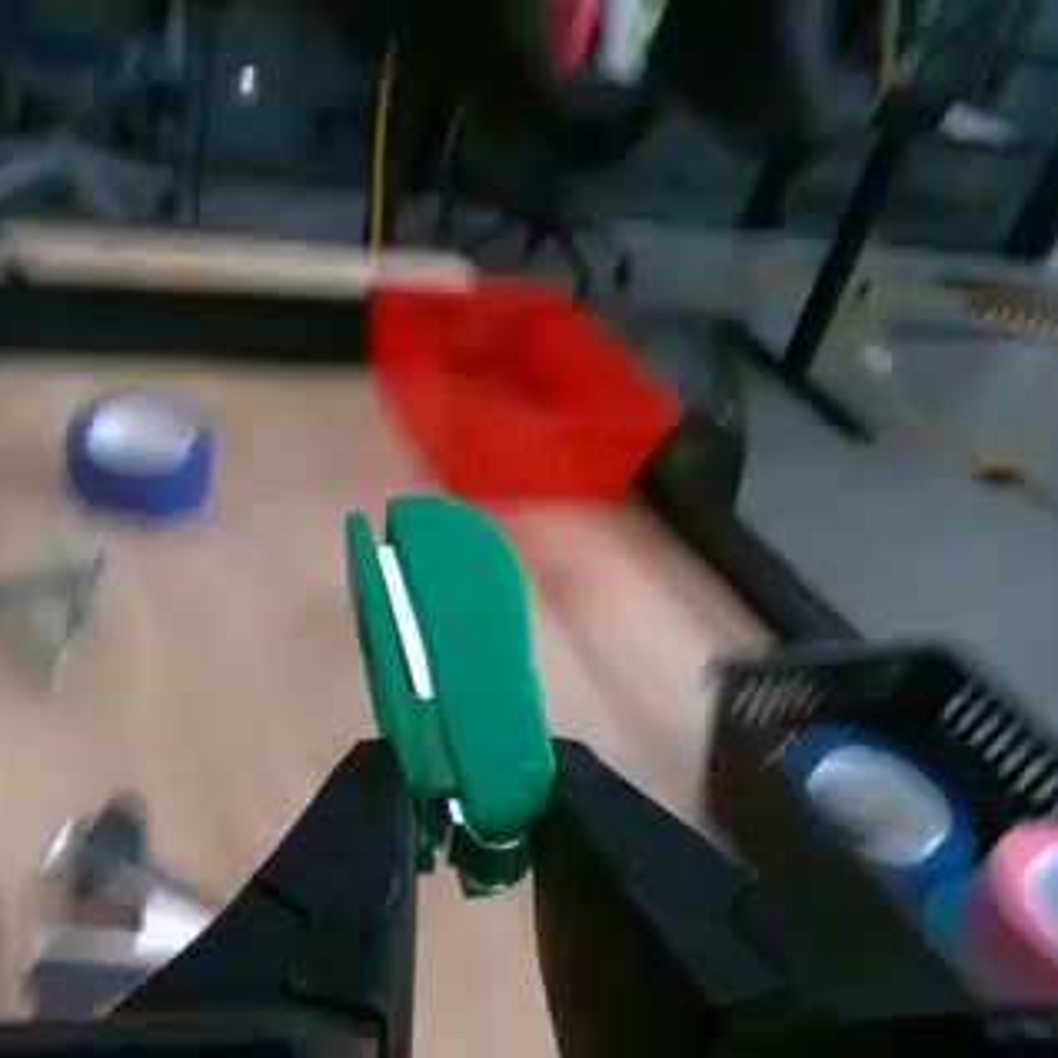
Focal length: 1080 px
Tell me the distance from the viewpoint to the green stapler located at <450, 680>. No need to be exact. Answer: 10 cm.
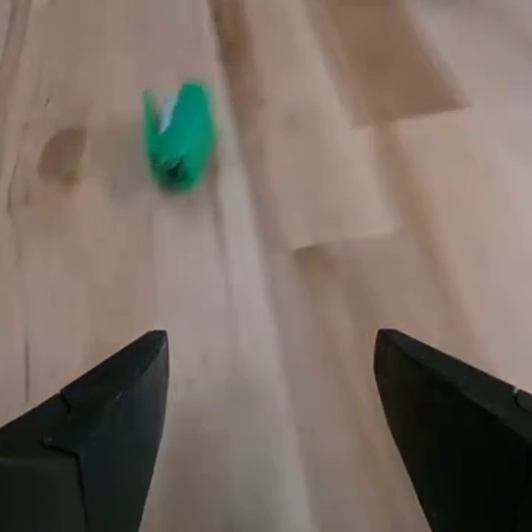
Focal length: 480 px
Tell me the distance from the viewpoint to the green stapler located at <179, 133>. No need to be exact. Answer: 16 cm.
